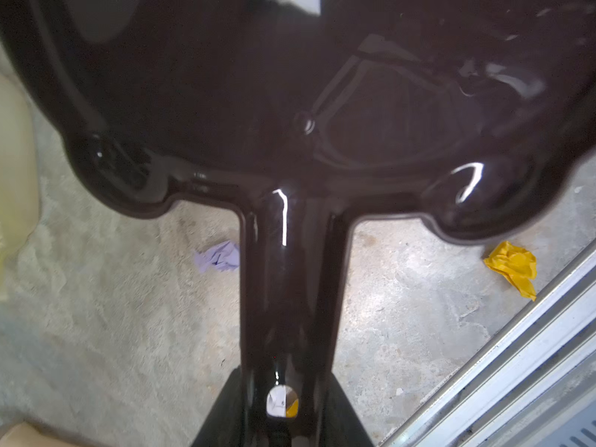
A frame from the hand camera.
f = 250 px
How far is it from point (374, 368) over to point (58, 327) in millimetres? Return JSON.

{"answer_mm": 395}

Find the distance between point (65, 198) and the camera. (in millimetres) Return JSON.

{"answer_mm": 266}

How far from point (65, 313) is point (428, 273) in millimetres? Return JSON.

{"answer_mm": 424}

Looking at this photo, would you say point (567, 356) is nearer to the camera than point (65, 313)? Return JSON.

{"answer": true}

If I'm looking through this camera, how far away is point (374, 368) in millimetres? Return JSON.

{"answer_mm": 253}

From this vantage point, how far off is point (490, 295) in millimetres? Return JSON.

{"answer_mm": 231}

Depth reading at point (58, 327) in millimetres? Return JSON.

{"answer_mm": 295}

